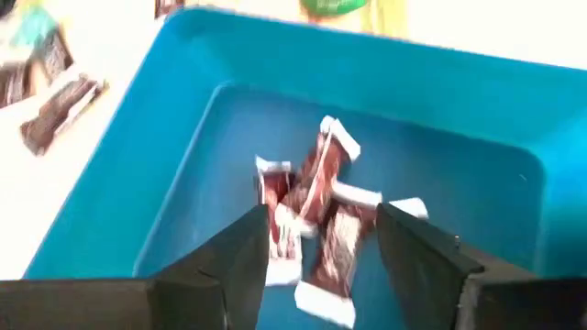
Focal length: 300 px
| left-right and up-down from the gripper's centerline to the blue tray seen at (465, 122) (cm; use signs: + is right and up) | (9.1, 1.6) |
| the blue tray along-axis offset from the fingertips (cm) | 8.6 |
